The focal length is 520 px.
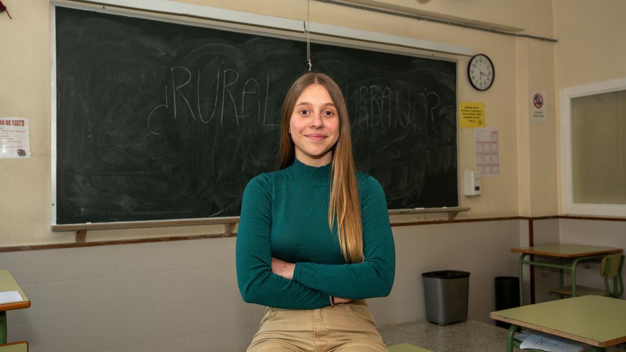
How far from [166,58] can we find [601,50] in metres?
3.98

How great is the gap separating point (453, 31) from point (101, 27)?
10.2ft

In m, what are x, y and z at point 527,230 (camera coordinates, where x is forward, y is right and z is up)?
(5.10, 2.10, -0.54)

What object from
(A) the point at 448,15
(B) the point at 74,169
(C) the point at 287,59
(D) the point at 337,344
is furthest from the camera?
(A) the point at 448,15

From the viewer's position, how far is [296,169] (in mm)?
1842

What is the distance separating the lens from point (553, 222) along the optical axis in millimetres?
5254

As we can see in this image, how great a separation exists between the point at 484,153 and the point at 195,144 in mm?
2860

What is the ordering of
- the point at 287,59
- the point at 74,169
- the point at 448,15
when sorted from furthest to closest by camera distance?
the point at 448,15 > the point at 287,59 > the point at 74,169

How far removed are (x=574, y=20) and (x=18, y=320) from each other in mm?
5381

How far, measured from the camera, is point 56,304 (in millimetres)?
3121

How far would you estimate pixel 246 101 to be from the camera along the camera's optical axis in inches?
148

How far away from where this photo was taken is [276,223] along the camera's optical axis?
172 centimetres

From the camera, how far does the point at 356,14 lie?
4.33 m

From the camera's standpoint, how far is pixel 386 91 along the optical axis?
444 centimetres

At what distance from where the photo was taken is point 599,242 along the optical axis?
489 centimetres

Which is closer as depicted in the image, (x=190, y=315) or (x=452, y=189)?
(x=190, y=315)

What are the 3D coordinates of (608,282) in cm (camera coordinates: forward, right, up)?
(455, 258, -93)

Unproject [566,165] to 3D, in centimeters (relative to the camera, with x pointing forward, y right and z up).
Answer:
(529, 258, 11)

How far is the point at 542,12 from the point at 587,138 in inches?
53.8

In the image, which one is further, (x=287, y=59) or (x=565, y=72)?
(x=565, y=72)

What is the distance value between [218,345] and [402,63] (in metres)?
2.75

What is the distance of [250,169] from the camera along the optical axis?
376 cm

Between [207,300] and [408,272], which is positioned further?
[408,272]
